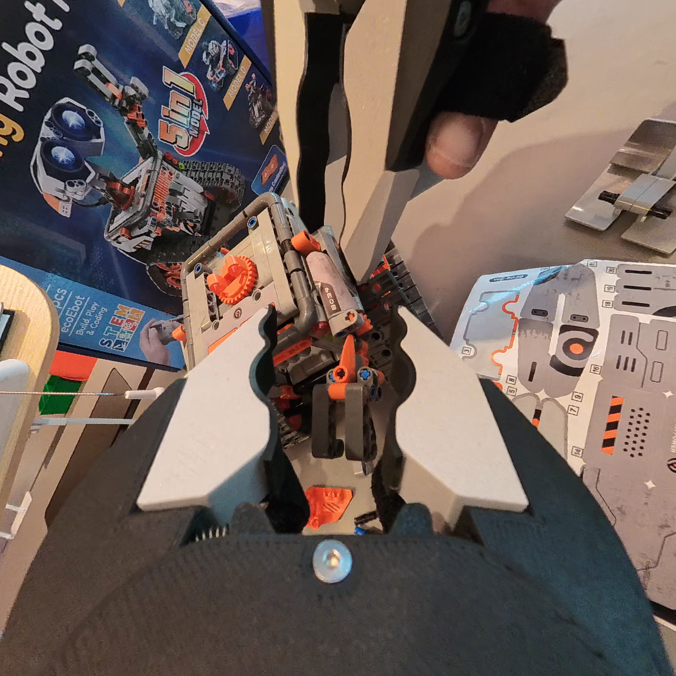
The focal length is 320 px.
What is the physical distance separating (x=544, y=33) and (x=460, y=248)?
0.149 metres

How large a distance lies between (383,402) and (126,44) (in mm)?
327

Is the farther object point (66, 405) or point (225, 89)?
point (66, 405)

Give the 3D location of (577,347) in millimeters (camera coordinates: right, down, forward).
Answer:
(125, 6, 166)

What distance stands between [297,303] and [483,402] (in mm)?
94

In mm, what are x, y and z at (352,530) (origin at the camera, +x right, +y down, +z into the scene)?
(10, 136, 220)

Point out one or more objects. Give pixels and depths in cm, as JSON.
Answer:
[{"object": "orange gear", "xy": [233, 279], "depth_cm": 18.2}, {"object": "sticker sheet", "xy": [610, 373], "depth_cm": 15.8}, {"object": "blue kit box", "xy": [81, 129], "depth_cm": 23.8}]

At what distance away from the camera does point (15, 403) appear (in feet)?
0.615

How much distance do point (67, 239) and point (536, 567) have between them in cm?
34.8

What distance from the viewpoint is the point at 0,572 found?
513mm

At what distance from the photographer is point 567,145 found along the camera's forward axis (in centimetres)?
21.2

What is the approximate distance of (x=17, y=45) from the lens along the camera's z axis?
205mm

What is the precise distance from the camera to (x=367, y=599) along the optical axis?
0.146 ft

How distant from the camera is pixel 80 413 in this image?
0.501 m

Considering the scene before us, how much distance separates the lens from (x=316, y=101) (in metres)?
0.132

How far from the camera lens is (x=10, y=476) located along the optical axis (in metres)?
0.189

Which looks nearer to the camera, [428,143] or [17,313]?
[428,143]

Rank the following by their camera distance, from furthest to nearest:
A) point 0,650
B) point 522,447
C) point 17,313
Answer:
point 17,313, point 522,447, point 0,650
